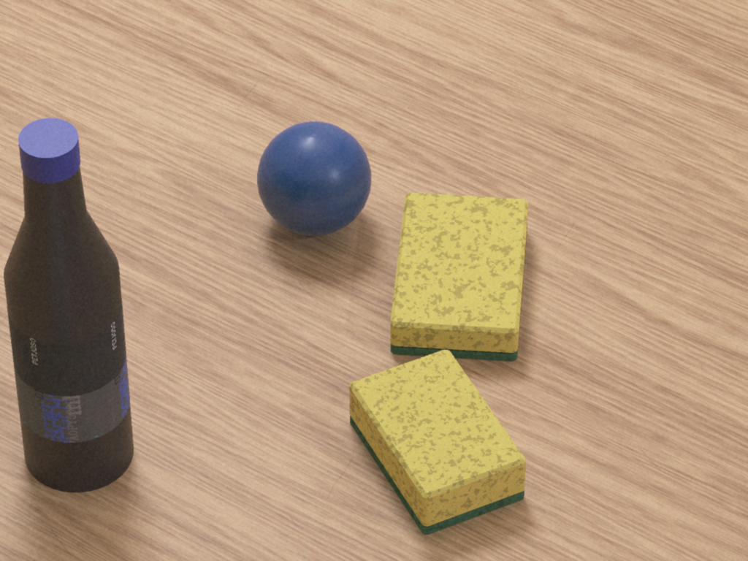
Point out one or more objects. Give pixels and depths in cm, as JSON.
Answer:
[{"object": "ball", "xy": [314, 178], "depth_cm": 185.7}, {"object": "bottle", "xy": [66, 323], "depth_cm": 166.9}]

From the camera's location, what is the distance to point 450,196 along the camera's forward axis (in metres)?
1.89

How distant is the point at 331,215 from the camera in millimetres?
1867

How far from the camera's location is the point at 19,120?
1978 millimetres

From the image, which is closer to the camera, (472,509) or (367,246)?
(472,509)

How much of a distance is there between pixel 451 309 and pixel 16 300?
274mm

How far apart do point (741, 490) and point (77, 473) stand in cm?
35.9

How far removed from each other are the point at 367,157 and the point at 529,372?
0.17 meters

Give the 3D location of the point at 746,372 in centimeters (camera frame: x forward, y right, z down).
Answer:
(182.3, 20.9, 5.2)

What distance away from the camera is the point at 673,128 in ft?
6.46

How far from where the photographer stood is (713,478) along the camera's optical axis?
176.6 cm

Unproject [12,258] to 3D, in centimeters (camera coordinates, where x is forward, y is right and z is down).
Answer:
(166.9, -18.6, -1.1)

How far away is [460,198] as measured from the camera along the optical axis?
6.199ft

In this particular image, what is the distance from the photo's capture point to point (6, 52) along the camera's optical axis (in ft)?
6.64

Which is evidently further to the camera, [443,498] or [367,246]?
[367,246]

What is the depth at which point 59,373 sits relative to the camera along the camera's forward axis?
5.561 ft

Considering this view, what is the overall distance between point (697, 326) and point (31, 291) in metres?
0.41

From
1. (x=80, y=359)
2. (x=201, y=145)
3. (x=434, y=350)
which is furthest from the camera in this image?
(x=201, y=145)
